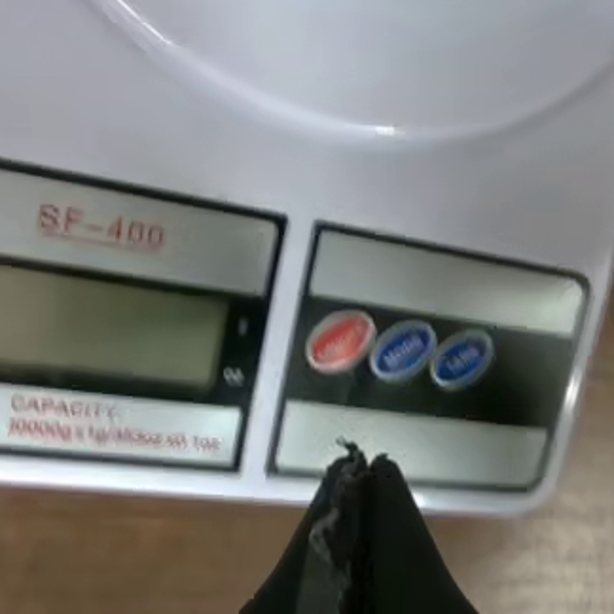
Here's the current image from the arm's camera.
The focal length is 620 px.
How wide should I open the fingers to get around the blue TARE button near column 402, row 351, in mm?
16 millimetres
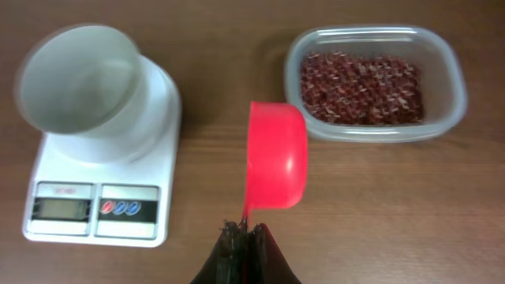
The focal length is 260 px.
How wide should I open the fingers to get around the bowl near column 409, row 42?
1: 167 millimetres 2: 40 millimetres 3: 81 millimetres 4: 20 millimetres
1
